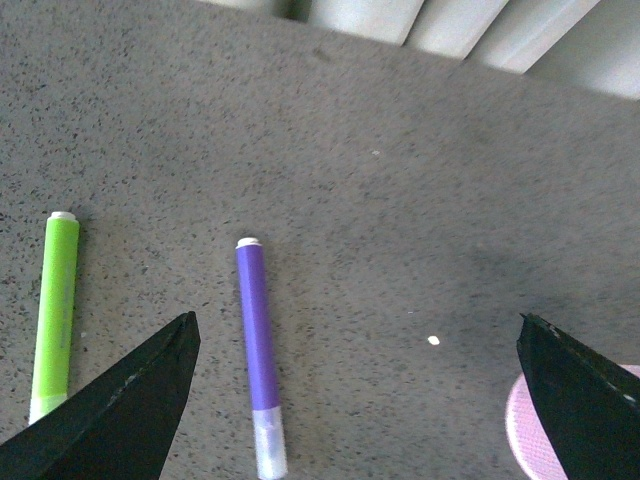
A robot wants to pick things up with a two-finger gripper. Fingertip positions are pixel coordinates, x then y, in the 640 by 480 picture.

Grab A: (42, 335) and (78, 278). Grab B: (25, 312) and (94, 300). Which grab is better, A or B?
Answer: B

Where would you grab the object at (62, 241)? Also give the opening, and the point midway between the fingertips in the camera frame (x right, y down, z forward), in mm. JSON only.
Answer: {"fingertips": [[22, 311], [96, 307]], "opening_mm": 36, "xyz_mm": [-141, 35, 215]}

